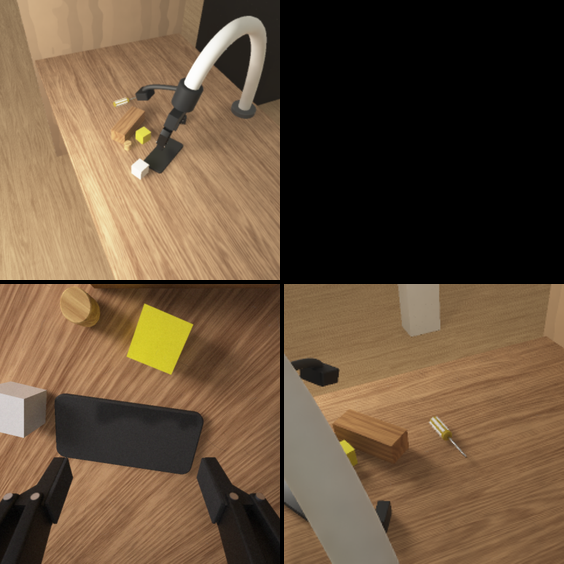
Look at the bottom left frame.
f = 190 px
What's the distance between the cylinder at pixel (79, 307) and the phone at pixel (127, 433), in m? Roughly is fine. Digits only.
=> 0.11
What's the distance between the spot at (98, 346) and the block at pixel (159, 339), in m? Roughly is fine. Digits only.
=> 0.06
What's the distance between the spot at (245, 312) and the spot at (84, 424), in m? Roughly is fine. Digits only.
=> 0.17
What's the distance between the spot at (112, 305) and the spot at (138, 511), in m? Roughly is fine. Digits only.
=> 0.23
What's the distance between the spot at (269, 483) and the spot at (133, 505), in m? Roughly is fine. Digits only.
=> 0.16
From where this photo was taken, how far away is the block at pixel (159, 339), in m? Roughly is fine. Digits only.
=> 0.13
